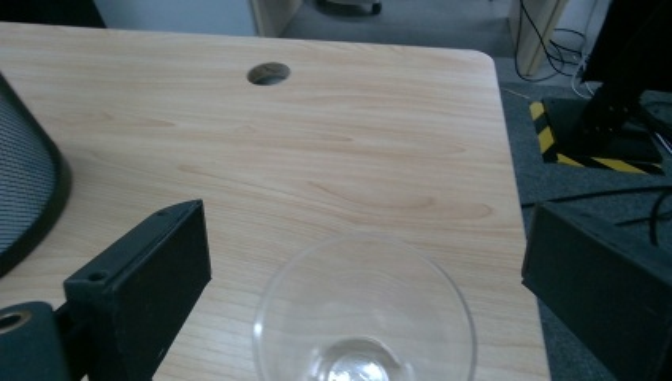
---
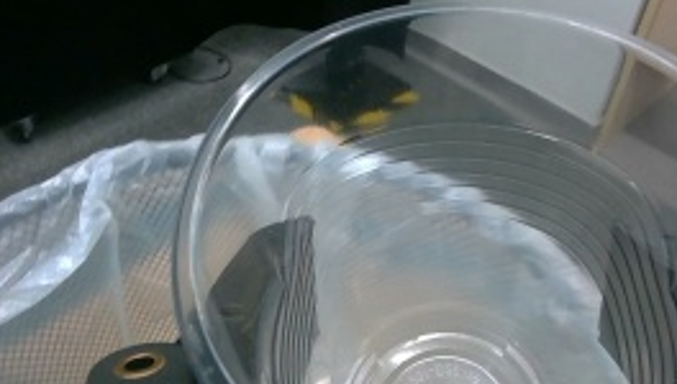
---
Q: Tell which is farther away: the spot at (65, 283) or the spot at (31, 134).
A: Of the spot at (65, 283) and the spot at (31, 134), the camera is farther from the spot at (31, 134).
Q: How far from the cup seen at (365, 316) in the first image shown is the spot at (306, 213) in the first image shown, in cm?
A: The segment joining the spot at (306, 213) in the first image shown and the cup seen at (365, 316) in the first image shown has a length of 8.9 cm.
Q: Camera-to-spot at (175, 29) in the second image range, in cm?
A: The z-distance from the camera to the spot at (175, 29) in the second image is 185.1 cm.
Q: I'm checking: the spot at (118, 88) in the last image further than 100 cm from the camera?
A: Yes
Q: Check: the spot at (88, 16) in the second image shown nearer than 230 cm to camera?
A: Yes
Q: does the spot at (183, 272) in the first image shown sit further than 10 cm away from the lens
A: No
